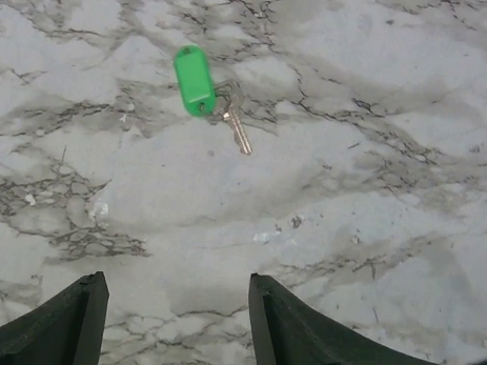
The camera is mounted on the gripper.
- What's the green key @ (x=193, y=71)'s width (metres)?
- About 0.022 metres
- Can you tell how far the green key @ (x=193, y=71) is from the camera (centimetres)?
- About 28.1 centimetres
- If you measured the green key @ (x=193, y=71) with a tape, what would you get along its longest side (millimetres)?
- About 49 millimetres
